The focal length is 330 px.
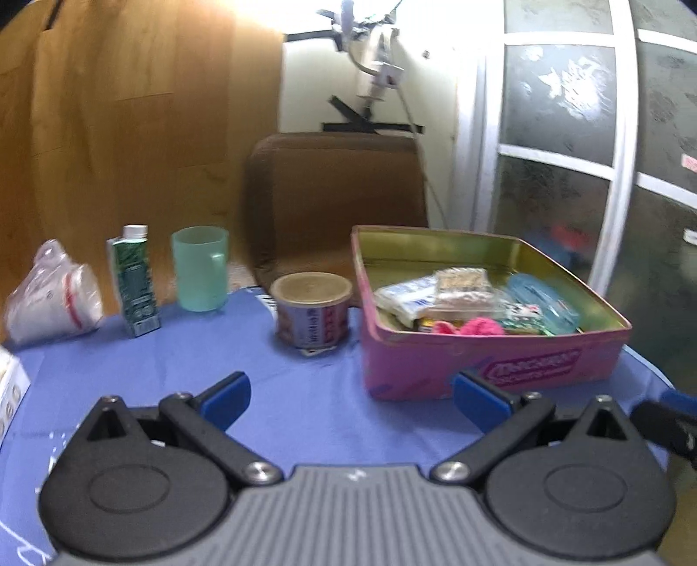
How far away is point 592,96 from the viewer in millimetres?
383

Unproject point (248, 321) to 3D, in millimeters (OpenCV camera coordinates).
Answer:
(-127, 26, 370)

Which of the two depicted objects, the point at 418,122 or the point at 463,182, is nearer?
the point at 418,122

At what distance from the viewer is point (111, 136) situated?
316 mm

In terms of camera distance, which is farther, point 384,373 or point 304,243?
point 304,243

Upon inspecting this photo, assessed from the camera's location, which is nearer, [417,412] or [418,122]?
[417,412]

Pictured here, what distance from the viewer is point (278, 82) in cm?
41.3

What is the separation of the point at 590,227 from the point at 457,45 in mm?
492

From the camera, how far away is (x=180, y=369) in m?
0.279

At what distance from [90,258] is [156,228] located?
0.397 ft

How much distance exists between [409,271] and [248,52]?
43.5cm

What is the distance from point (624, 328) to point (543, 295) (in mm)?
149

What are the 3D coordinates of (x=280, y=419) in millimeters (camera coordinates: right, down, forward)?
(-59, 93, 237)

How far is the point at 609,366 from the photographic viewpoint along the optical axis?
276 mm

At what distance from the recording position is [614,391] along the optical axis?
0.888ft

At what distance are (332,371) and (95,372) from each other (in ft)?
0.840

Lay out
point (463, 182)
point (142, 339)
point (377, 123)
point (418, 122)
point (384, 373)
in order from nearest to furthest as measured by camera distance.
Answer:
point (384, 373), point (142, 339), point (377, 123), point (418, 122), point (463, 182)

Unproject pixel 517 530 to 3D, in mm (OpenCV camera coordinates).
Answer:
(28, 39, 40)

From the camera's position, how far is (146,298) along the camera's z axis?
32.9 centimetres

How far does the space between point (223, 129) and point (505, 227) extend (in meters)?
0.587

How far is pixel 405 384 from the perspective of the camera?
254mm

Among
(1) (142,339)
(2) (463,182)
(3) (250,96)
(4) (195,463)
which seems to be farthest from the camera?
(2) (463,182)

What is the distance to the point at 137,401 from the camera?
0.749 ft
